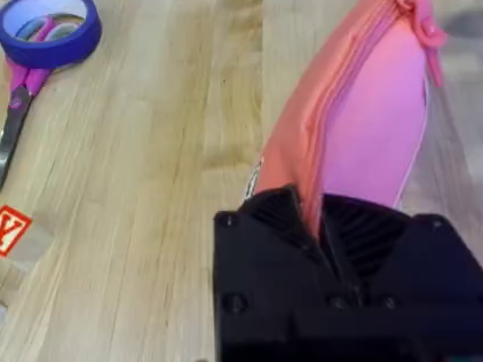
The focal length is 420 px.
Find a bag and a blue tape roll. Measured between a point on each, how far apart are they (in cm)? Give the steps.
Bag: pixel (342, 144), depth ≈ 21.8 cm
Blue tape roll: pixel (47, 54), depth ≈ 38.4 cm
Offset in the image plane ≈ 23.5 cm
Depth offset = 38.4 − 21.8 = 16.6 cm
Total distance = √(offset in the image plane² + depth offset²) = √(23.5² + 16.6²) = 28.8 cm
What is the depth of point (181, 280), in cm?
27.3
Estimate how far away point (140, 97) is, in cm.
36.7
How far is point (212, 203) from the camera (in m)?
0.30
